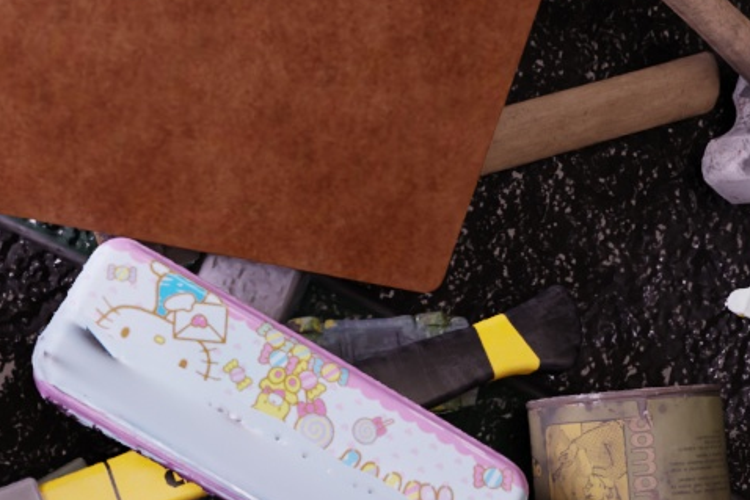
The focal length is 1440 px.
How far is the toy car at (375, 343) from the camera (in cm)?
67.9
